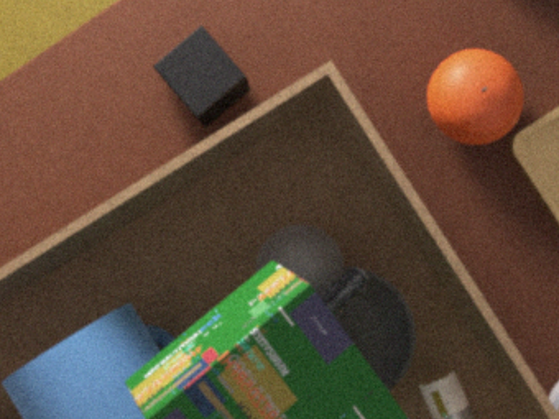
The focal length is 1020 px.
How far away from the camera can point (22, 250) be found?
0.71 metres

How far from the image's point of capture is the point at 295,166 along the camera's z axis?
0.71 meters

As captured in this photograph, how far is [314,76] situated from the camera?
0.59 metres

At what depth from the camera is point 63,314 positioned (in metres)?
0.71

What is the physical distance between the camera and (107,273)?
0.71 metres

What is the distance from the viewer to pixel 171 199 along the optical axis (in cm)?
70.7

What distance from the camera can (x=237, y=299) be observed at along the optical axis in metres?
0.56
